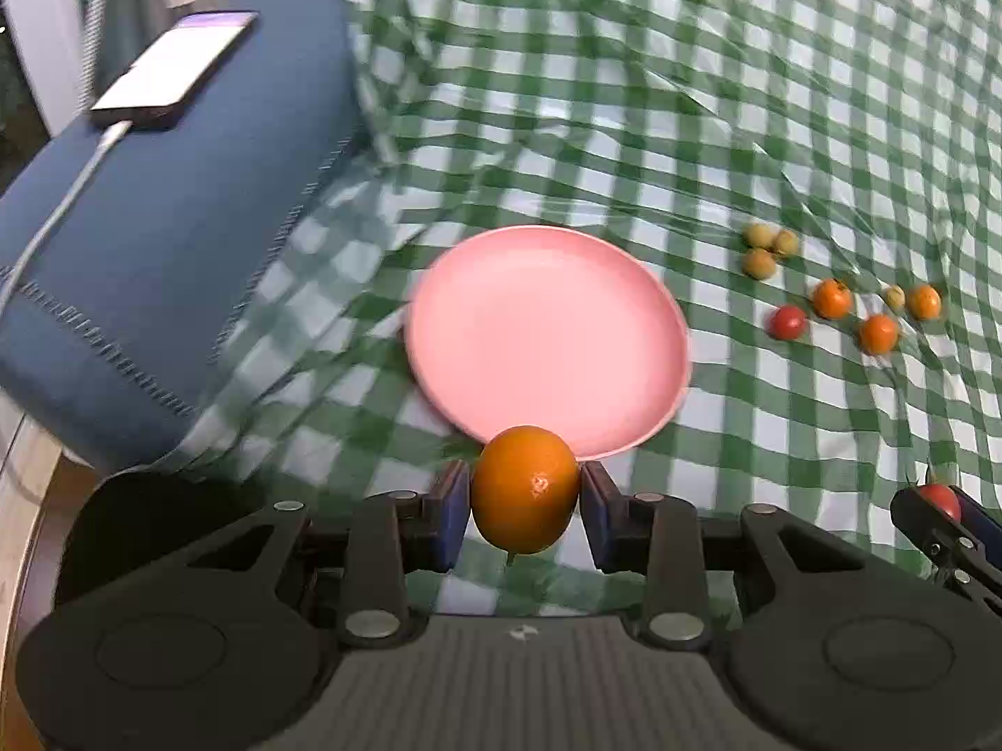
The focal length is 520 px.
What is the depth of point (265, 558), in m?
0.070
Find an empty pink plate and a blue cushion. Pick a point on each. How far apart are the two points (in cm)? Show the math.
Empty pink plate: at (549, 328), depth ≈ 37.7 cm
Blue cushion: at (165, 245), depth ≈ 23.2 cm
Gap in the image plane ≈ 22.1 cm
Depth gap = 37.7 − 23.2 = 14.5 cm
Distance = √(gap in the image plane² + depth gap²) = √(22.1² + 14.5²) = 26.4 cm
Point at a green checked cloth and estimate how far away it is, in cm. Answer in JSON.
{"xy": [681, 56], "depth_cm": 51.0}
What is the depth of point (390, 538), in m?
0.082
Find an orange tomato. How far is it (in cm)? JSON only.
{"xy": [526, 487], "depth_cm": 13.4}
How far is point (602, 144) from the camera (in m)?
0.517
